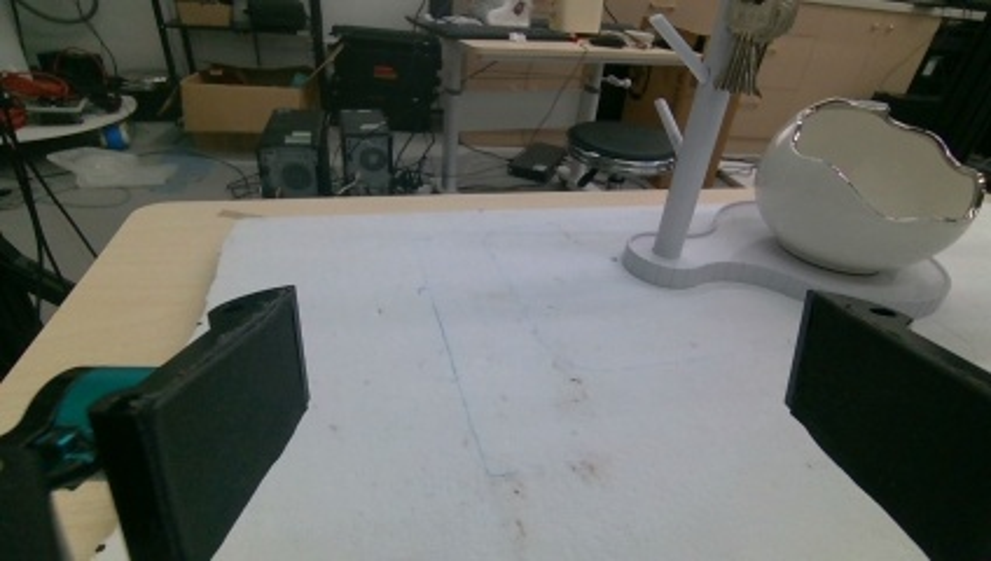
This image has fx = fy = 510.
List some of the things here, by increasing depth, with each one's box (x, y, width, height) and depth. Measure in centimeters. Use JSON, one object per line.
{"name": "white ceramic bowl", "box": [755, 98, 229, 175], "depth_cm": 32.1}
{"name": "white tree-shaped stand", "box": [622, 0, 329, 318], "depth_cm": 38.2}
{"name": "black tripod", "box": [0, 89, 96, 292], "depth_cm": 96.3}
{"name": "black round stool", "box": [568, 122, 107, 65], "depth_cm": 129.5}
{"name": "black speaker", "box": [257, 110, 75, 89], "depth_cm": 147.0}
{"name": "black speaker", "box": [339, 110, 54, 86], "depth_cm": 168.6}
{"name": "cardboard box", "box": [180, 68, 140, 65], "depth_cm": 230.7}
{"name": "metal shelving rack", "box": [152, 0, 175, 84], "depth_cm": 253.1}
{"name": "black storage case", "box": [325, 26, 117, 105], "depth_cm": 257.2}

